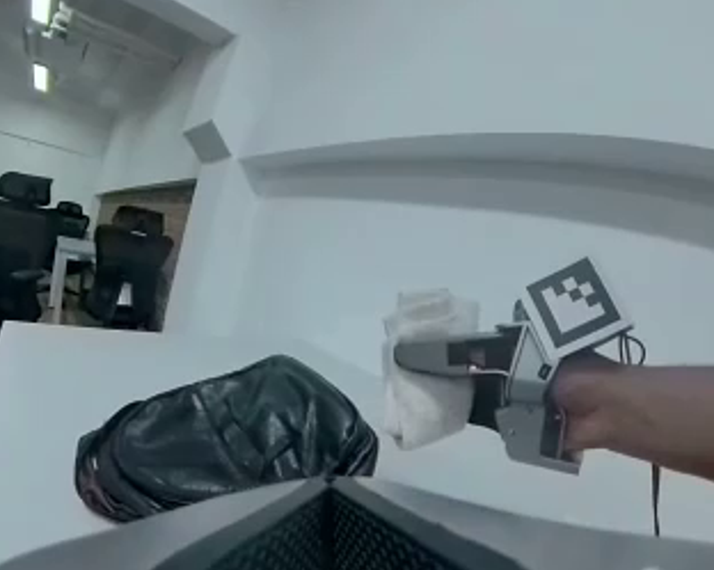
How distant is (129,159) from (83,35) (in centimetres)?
158.3

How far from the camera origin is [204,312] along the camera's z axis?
5.403 feet

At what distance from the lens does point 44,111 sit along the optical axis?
406.0 centimetres

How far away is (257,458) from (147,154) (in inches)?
149.36

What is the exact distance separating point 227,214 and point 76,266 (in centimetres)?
191.1

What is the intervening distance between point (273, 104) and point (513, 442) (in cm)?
169.2

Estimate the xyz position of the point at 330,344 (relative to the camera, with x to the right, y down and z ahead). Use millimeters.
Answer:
(-97, 222, 1267)

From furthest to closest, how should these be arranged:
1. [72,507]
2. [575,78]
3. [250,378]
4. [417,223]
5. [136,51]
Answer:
[136,51] > [417,223] > [575,78] > [250,378] > [72,507]

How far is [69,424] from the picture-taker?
36.0 cm

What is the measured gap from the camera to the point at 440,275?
3.400 feet

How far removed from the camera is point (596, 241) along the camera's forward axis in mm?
776

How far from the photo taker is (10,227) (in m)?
1.28

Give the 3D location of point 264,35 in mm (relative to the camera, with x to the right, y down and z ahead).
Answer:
(-474, -1369, 1637)

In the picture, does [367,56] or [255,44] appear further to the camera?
[255,44]

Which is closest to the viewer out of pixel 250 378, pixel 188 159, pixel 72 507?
pixel 72 507

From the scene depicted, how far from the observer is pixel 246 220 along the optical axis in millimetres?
1731

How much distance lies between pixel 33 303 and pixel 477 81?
2.12 meters

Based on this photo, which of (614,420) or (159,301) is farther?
(159,301)

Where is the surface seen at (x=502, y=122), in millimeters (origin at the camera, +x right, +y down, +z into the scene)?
(366, -409, 809)

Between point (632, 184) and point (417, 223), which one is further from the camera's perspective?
point (417, 223)

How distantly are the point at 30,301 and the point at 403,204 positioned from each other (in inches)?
72.52

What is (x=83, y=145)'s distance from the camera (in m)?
4.64

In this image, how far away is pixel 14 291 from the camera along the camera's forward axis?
1284 millimetres
